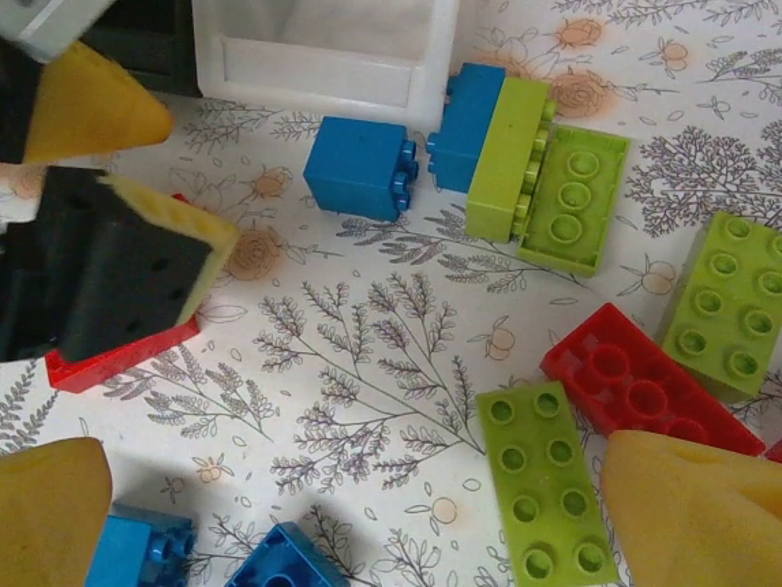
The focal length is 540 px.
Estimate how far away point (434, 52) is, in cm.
21.7
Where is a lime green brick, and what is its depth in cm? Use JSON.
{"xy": [719, 328], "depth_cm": 18.6}
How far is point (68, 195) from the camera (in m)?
0.14
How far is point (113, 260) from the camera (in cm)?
14.7
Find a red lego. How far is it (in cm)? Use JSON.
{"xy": [620, 378], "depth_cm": 18.4}
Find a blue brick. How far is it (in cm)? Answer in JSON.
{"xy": [362, 167], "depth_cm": 22.5}
